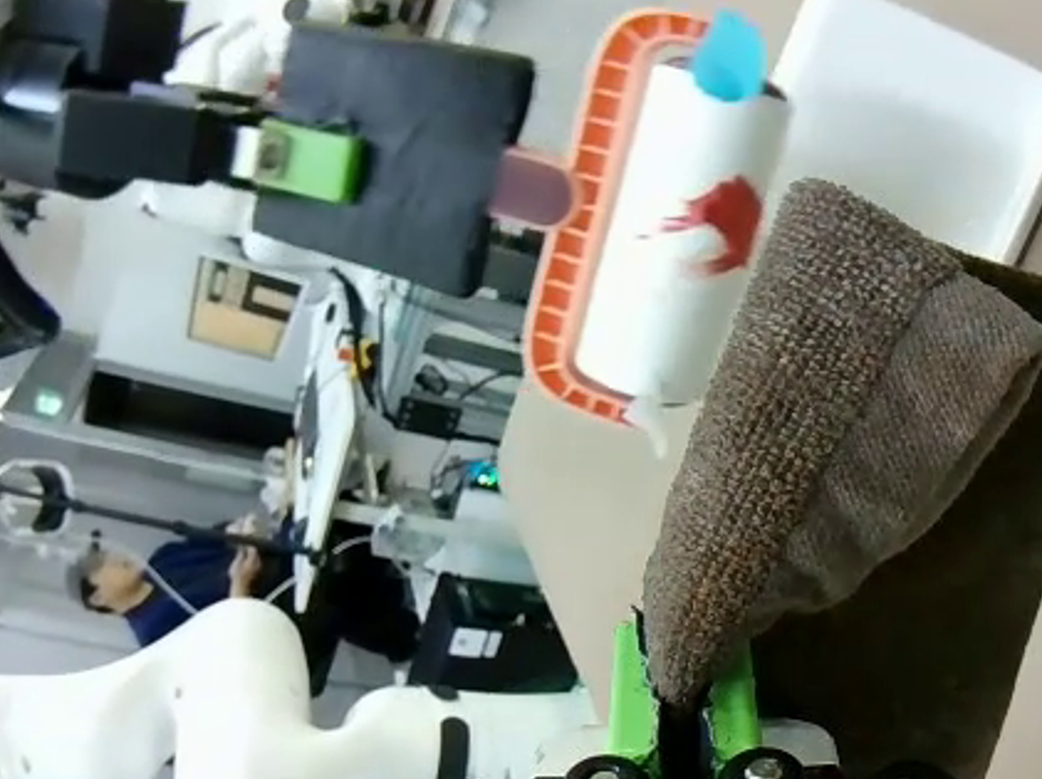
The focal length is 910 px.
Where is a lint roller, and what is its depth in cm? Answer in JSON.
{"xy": [644, 265], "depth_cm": 28.0}
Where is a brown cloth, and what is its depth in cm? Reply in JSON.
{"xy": [877, 369], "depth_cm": 11.9}
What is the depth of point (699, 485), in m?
0.123
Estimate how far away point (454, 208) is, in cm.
29.4
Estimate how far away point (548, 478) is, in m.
0.708
